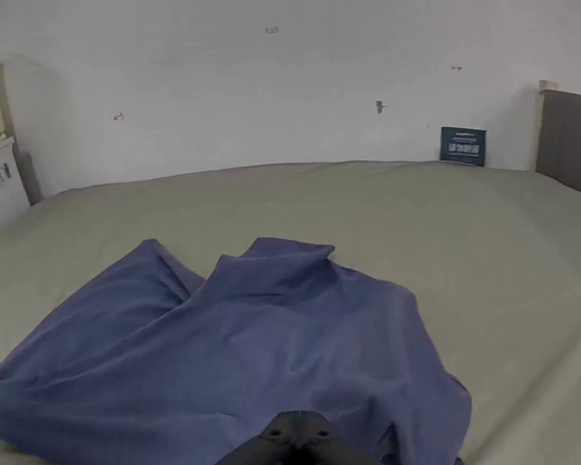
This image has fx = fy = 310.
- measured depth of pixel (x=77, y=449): 17.5 cm
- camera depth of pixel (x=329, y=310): 30.4 cm
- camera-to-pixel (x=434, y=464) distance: 14.8 cm
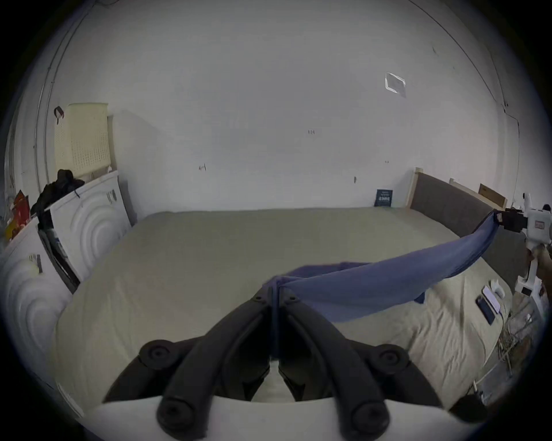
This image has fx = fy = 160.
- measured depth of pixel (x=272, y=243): 65.4 cm
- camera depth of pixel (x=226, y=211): 97.0 cm
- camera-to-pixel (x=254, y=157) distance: 87.4 cm
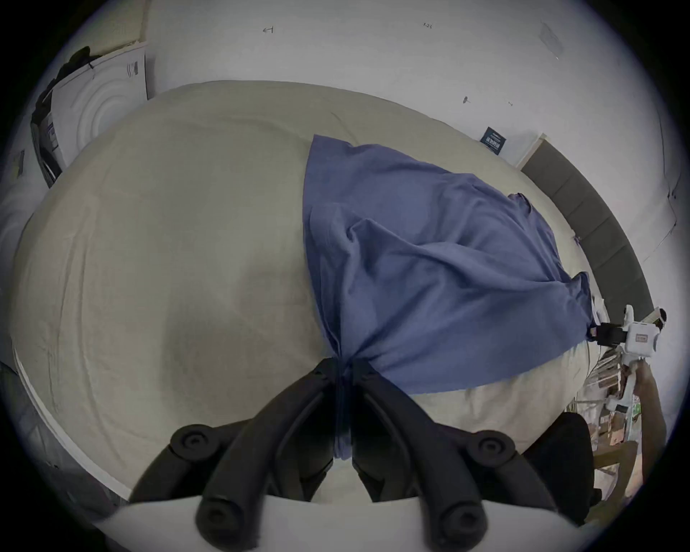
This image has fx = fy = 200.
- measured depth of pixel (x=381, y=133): 33.6 cm
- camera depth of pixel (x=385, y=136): 33.1 cm
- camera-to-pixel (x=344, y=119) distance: 33.3 cm
